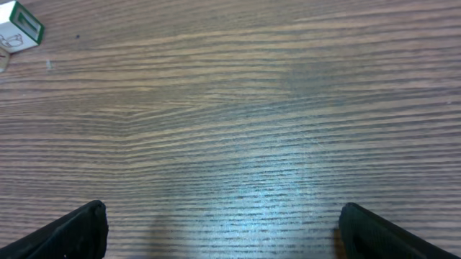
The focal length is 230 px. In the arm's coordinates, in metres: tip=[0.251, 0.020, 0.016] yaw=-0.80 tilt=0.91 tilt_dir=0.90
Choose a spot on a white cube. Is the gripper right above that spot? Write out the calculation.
White cube: at (21, 28)
Spot straight below the gripper: (237, 220)
Gap right in the picture ~ -0.193 m
Gap up in the picture ~ 0.162 m
Picture right, in the arm's axes = (cos(yaw), sin(yaw)) = (cos(-0.80), sin(-0.80)) = (0.697, -0.717)
Picture up, in the arm's axes = (-sin(yaw), cos(yaw)) = (0.717, 0.697)
Move = gap right * picture right + gap up * picture up = -0.193 * (0.697, -0.717) + 0.162 * (0.717, 0.697) = (-0.018, 0.251) m
Goal = tip + move = (0.251, 0.020) + (-0.018, 0.251) = (0.233, 0.271) m
Distance to move = sqrt((-0.018)**2 + 0.251**2) = 0.252 m
Lined up (within 0.02 m)? 0.252 >= 0.02, so no
